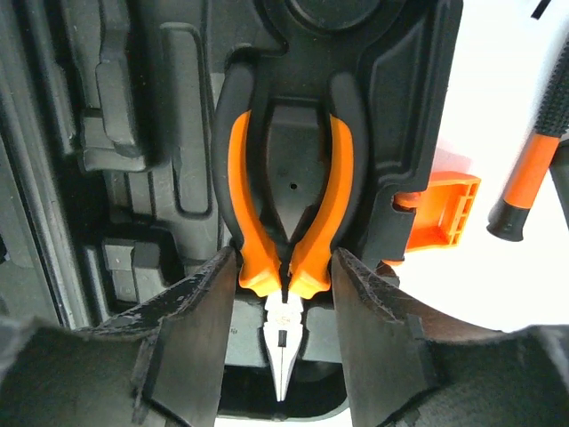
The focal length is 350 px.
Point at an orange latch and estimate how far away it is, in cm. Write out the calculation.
Location: (440, 209)
Edges: (436, 171), (445, 247)
Span in pixels = √((445 - 436)² + (247 - 171)²) = 77 px
True span ≈ 3.7 cm
Distance = focal length × true span / span in pixels = 350 × 3.7 / 77 = 16.8 cm
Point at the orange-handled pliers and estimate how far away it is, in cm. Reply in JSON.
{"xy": [307, 268], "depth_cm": 14.8}
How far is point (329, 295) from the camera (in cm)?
16.8
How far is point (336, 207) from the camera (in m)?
0.135
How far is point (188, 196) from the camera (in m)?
0.159
